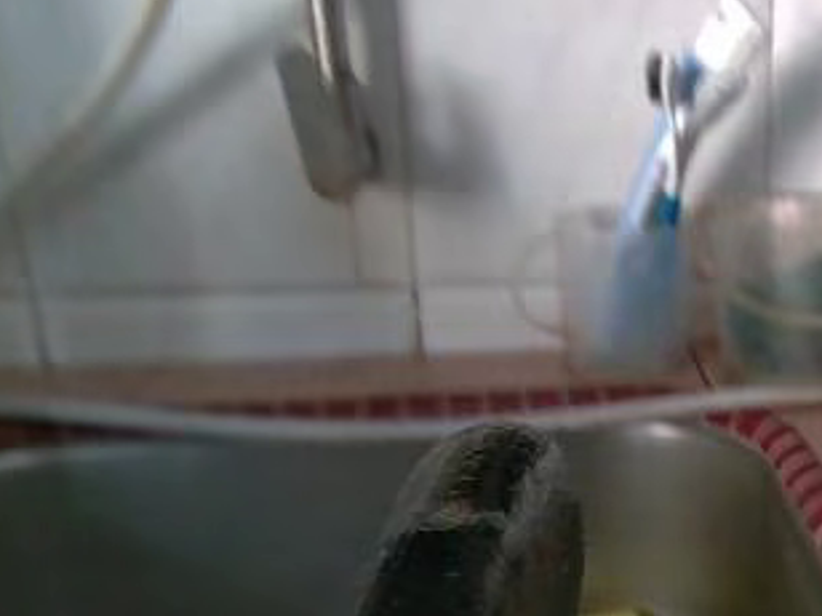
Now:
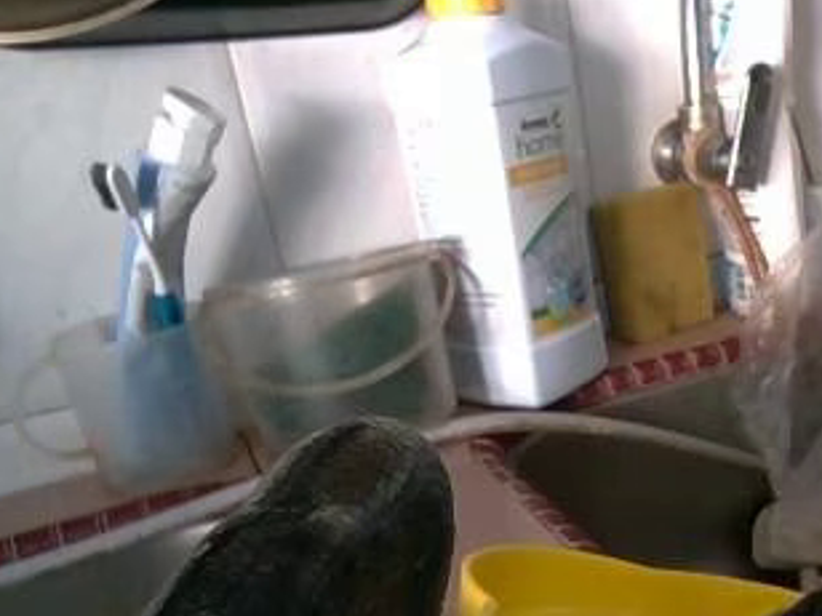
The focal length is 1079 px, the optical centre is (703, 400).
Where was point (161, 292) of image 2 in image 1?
[670, 191]
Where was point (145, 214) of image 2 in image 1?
[680, 112]
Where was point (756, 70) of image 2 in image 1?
out of view
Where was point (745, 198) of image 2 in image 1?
out of view
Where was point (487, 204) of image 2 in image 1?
out of view
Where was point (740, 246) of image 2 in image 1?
out of view
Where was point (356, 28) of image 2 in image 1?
out of view
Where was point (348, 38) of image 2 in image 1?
out of view
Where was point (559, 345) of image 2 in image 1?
out of view
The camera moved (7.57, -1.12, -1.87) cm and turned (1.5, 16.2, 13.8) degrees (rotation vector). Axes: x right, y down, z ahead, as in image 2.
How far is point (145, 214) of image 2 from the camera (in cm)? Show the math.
Match in image 1: (680, 112)
Lens distortion: small
With the camera's turn undone = (680, 112) rotated by (-1.5, -16.2, -13.8) degrees = (299, 179)
Shift in x = 299 − 145 = 154 px
Pixels from centre = 299 − 703 = -404 px
Depth = (focal length × move right − pixels from centre × move ahead) / shift = (1079 × 7.57 − (-404) × (-1.87)) / 154 = (8168.03 − 755.48) / 154 = 7412.55 / 154 = 48.1 cm
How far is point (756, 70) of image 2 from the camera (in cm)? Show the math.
Match in image 1: out of view, so can't triangulate
Depth ≈ 60.6 cm
